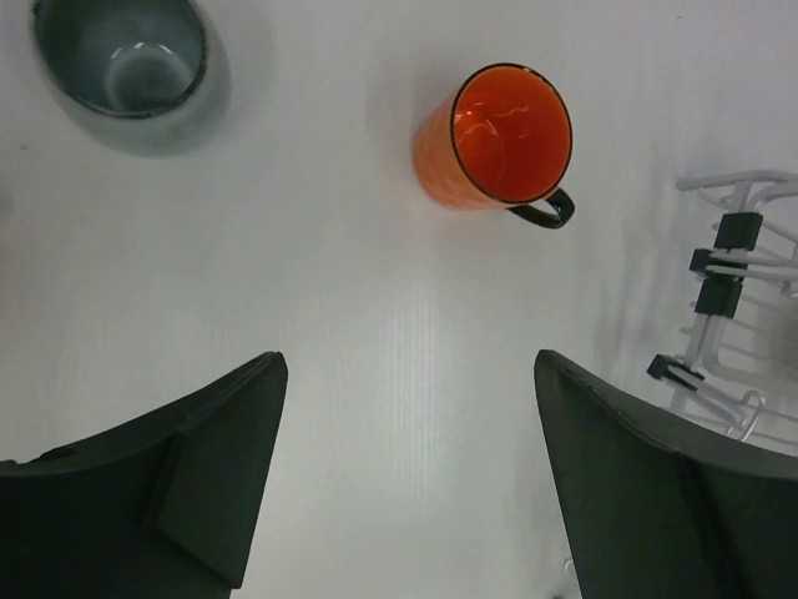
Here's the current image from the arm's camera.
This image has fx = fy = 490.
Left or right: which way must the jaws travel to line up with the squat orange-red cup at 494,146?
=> Right.
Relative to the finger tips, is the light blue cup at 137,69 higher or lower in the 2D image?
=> Higher.
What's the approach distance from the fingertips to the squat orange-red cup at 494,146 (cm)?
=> 25.9 cm.
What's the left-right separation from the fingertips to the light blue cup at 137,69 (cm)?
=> Left by 17.5 cm.
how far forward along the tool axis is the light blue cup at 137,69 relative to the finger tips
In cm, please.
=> 22.9 cm.
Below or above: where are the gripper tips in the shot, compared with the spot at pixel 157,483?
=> Above.
